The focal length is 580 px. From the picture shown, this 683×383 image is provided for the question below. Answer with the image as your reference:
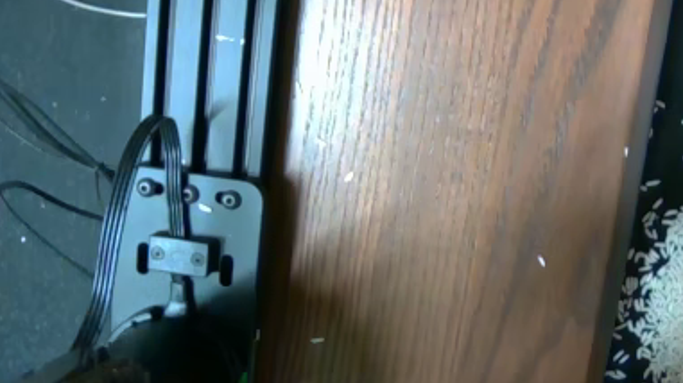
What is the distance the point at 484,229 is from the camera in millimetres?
289

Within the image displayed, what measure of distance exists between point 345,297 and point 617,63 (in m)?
0.180

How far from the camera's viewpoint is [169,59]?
274mm

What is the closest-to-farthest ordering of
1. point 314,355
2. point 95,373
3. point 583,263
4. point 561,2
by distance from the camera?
1. point 95,373
2. point 561,2
3. point 583,263
4. point 314,355

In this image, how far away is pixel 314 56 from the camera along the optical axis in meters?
0.283

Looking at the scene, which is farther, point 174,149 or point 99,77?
point 99,77

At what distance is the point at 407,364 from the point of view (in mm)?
310

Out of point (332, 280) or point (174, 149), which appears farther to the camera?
point (332, 280)

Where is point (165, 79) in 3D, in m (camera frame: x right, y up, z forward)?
(-0.078, 0.051, 0.277)

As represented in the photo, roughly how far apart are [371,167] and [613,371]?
0.546 feet

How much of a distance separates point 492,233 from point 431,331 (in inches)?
2.44

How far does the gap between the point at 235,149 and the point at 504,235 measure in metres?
0.137

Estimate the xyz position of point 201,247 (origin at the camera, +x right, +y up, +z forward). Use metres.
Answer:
(-0.061, -0.025, 0.274)

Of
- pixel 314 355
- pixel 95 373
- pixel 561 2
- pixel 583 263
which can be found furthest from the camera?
pixel 314 355

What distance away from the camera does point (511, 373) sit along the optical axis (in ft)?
0.993

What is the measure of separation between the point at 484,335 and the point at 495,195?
2.97 inches

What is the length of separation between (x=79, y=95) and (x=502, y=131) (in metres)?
0.210

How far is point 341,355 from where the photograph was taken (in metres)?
0.314

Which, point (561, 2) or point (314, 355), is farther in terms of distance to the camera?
point (314, 355)

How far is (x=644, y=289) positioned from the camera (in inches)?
10.99

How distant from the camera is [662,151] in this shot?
0.265 m

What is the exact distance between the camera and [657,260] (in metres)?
0.275

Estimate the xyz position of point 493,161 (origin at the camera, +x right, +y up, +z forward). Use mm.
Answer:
(76, 15, 281)
